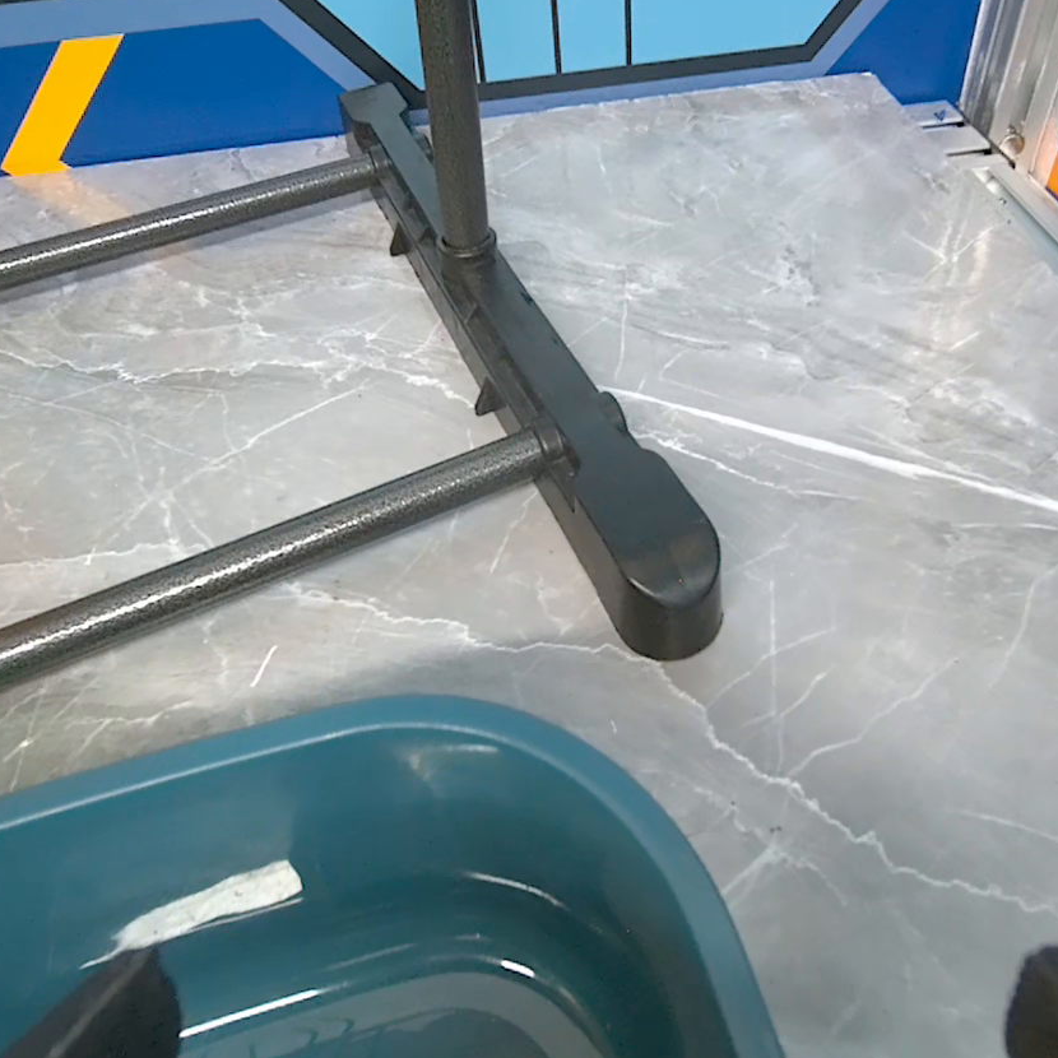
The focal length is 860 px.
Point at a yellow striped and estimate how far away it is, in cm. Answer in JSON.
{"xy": [77, 65], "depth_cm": 39.1}
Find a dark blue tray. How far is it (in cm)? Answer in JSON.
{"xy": [493, 957], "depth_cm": 16.3}
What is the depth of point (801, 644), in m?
0.220
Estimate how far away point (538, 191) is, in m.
0.378
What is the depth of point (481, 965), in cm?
16.3
